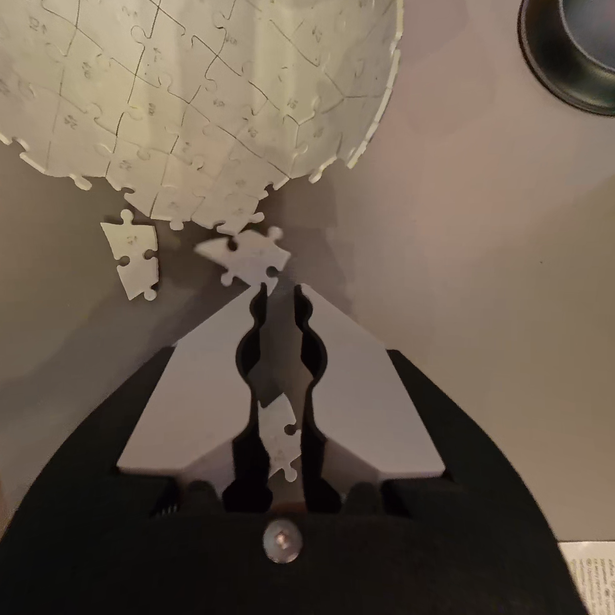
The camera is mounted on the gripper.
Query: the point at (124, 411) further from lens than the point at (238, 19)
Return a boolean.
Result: False
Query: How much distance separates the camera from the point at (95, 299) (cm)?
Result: About 15.1 cm.
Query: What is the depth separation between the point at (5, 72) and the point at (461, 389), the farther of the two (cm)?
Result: About 5.1 cm.
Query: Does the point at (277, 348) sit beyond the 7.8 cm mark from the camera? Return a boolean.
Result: True
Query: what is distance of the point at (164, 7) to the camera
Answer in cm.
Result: About 13.8 cm.
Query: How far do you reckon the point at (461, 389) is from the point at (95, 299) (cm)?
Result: About 18.1 cm.
